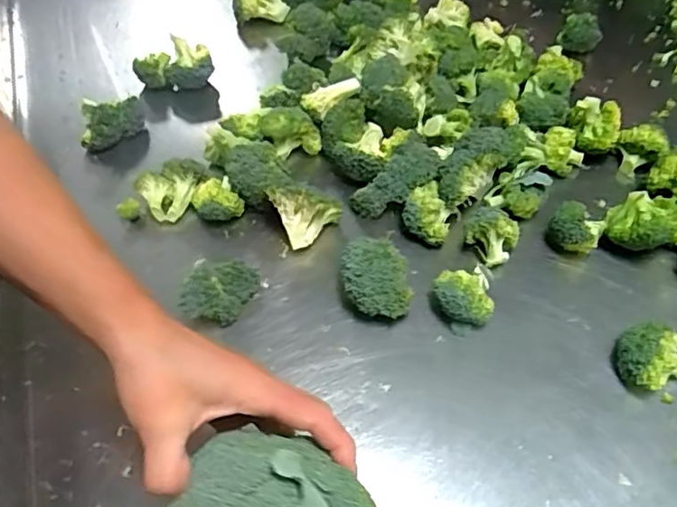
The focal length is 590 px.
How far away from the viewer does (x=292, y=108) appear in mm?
601

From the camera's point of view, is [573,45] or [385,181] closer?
[385,181]

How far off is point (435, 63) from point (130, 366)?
471mm

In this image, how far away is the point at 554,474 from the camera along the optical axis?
0.412 metres

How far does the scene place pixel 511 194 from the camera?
0.549m

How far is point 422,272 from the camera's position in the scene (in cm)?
53.5

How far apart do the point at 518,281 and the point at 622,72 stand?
360 millimetres

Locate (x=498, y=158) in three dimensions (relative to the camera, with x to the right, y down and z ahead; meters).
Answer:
(0.148, -0.087, 0.536)

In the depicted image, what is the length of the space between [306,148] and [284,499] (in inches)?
15.85

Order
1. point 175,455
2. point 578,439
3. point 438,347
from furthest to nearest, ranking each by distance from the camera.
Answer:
point 438,347, point 578,439, point 175,455

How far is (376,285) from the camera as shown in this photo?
46.4 centimetres

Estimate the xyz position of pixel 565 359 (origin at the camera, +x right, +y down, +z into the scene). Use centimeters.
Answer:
(18.9, 8.8, 47.5)

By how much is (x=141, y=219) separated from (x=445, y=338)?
307 mm

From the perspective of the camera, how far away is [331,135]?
1.943 ft

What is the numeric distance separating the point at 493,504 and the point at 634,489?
106 mm

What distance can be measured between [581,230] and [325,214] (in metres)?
0.229

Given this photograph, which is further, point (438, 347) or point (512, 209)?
point (512, 209)

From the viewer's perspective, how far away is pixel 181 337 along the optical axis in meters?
0.337

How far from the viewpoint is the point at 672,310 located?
49.8 centimetres

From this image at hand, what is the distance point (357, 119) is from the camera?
0.586m

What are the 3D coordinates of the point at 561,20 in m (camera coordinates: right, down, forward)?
(0.313, -0.325, 0.817)

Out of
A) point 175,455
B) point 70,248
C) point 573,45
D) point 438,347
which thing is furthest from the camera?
point 573,45

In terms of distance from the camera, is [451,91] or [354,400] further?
[451,91]
